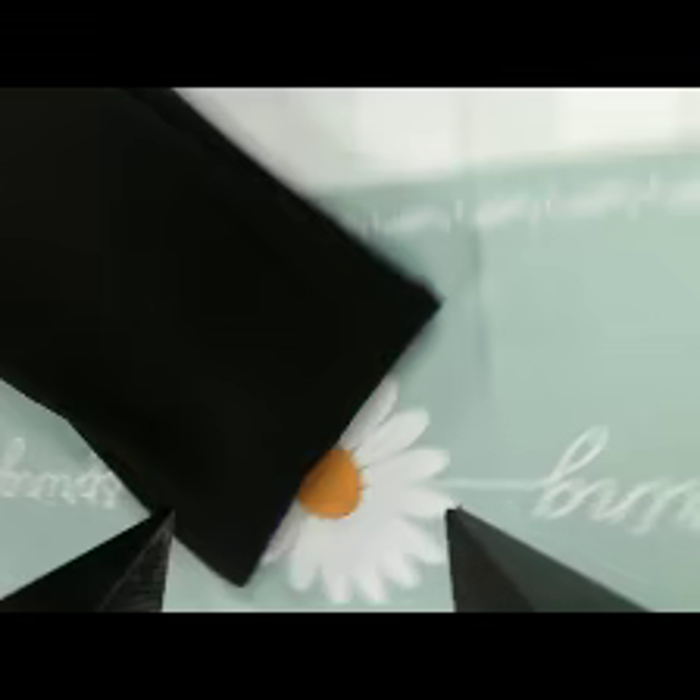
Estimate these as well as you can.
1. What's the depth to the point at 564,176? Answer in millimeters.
Around 267 millimeters.
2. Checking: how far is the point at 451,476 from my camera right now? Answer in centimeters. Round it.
Around 31 centimeters.
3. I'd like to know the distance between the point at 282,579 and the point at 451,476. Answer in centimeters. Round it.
Around 11 centimeters.
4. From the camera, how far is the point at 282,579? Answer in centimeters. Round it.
Around 37 centimeters.
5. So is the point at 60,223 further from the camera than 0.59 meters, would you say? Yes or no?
No.
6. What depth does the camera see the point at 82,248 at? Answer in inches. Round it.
Around 14 inches.
